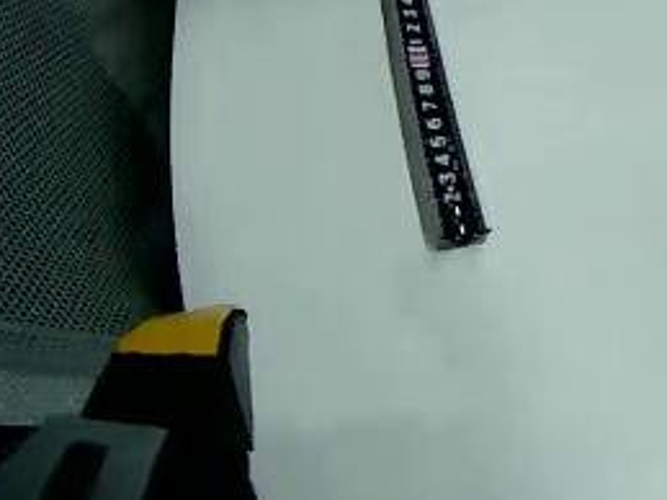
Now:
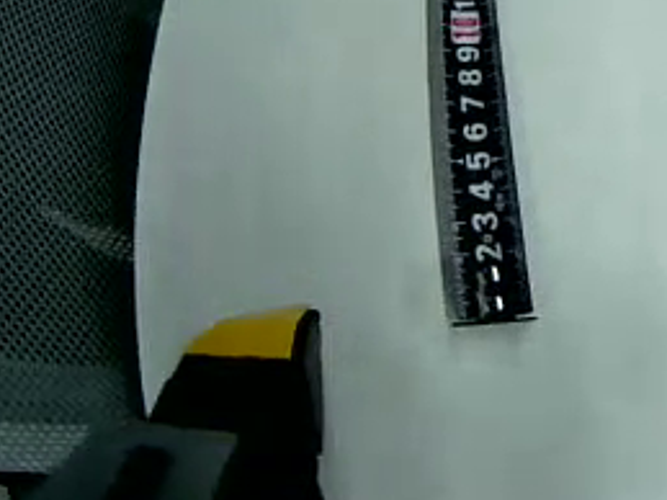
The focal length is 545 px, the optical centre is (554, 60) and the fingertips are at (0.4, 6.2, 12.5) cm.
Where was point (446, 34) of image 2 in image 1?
[407, 63]
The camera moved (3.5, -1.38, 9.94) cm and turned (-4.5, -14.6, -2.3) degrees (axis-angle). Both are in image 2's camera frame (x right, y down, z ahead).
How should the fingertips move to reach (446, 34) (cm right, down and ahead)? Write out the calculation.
Match in image 1: (407, 63)
Lens distortion: small
Corrected for the turn = (407, 63) rotated by (4.5, 14.6, 2.3) degrees = (550, 18)
Disparity in x = 550 - 446 = 104 px
Pixels from centre = 550 - 554 = -4 px
Depth = (focal length · move right - pixels from centre · move ahead) / disparity = (545 · 3.5 - (-4) · 9.94) / 104 = (1907.5 - (-39.76)) / 104 = 1947.26 / 104 = 18.7 cm
Right of the camera = (x - centre x) · depth / focal length = (446 - 554) · 18.7 / 545 = -3.7 cm
Down from the camera = (y - centre y) · depth / focal length = (34 - 60) · 18.7 / 545 = -0.9 cm
Offset = (right, down, depth) - fingertips = (-3.7, -0.9, 18.7) - (0.4, 6.2, 12.5) = (-4.1, -7.1, 6.2) cm
Would closing now pinch that exact spot? no
